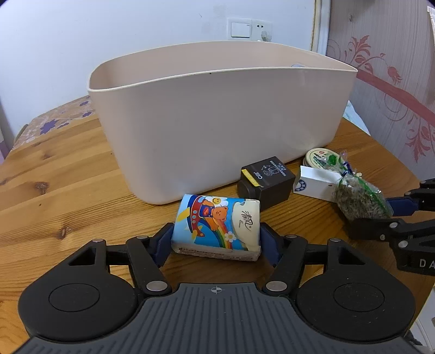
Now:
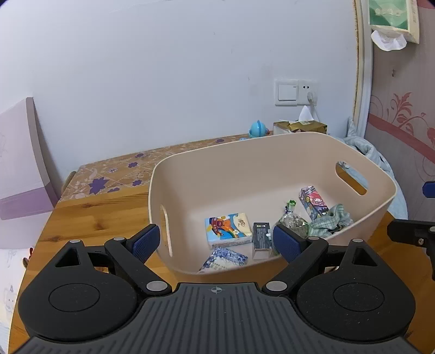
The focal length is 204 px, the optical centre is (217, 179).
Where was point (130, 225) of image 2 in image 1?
[76, 146]
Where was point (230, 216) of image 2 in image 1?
hidden
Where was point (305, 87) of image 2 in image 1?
[259, 26]
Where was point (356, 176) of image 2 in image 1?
hidden
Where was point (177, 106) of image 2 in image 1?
[129, 44]
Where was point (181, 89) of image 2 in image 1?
[133, 27]
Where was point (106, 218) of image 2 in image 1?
[53, 147]
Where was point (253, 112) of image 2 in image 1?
hidden
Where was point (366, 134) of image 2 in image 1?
hidden
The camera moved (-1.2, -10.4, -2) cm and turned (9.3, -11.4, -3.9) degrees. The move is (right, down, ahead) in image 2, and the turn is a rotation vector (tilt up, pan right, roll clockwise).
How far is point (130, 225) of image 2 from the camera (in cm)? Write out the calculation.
In image 1: (76, 146)
Lens distortion: too large to triangulate
Depth ≈ 34.2 cm
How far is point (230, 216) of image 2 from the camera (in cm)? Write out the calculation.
In image 1: hidden, so can't triangulate
Depth ≈ 31.2 cm
